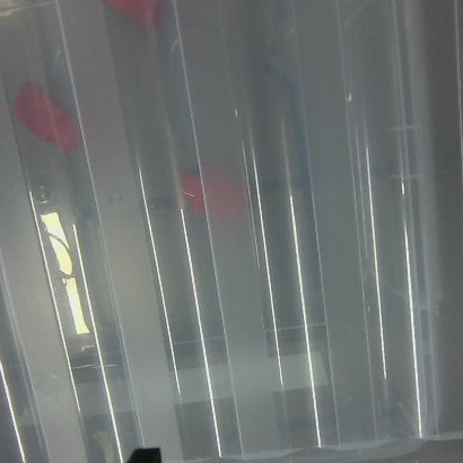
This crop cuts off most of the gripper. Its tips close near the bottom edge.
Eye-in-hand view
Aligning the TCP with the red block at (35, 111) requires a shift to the left.
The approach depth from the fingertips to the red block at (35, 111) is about fourteen centimetres.
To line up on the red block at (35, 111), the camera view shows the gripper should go up.
